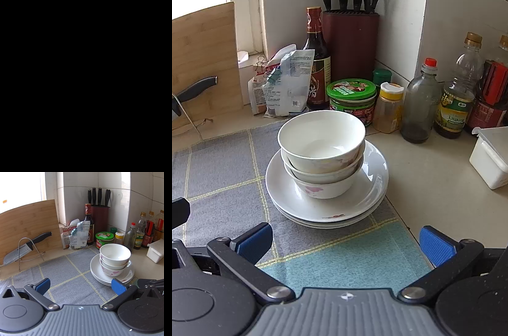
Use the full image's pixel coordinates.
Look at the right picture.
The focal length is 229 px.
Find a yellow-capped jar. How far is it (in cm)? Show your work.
Position in the image: (390, 107)
Edge pixels: (375, 105), (400, 110)
Span in the image = √((400 − 375)² + (110 − 105)²) = 25 px
Real span ≈ 5.2 cm
Depth = focal length × real span / span in the image = 229 × 5.2 / 25 = 47.6 cm
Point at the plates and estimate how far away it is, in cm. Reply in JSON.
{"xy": [370, 189], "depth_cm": 32.3}
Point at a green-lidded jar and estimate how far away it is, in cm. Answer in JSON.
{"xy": [352, 97], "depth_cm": 42.2}
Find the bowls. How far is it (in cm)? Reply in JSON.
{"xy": [322, 140], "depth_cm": 32.3}
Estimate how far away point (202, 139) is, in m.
0.445
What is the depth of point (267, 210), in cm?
33.4
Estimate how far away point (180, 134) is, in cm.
46.3
